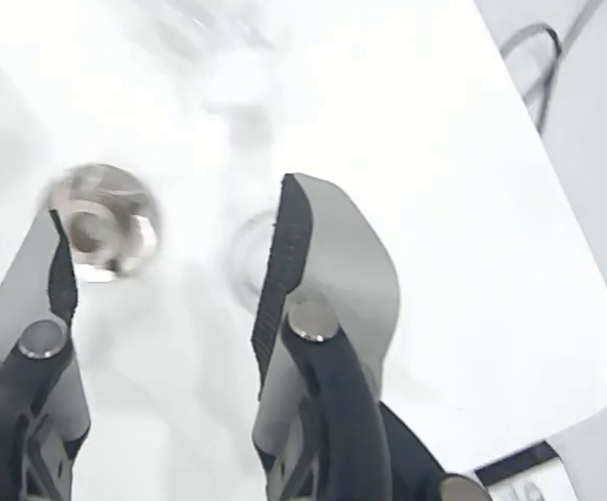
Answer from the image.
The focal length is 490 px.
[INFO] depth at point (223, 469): 27.7 cm
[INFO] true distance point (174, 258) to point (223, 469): 11.9 cm
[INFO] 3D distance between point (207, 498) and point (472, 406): 14.6 cm
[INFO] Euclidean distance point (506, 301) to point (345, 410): 20.8 cm
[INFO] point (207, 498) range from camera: 28.1 cm
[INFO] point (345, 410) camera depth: 7.9 cm
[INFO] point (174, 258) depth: 24.0 cm
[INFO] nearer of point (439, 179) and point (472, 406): Point (439, 179)
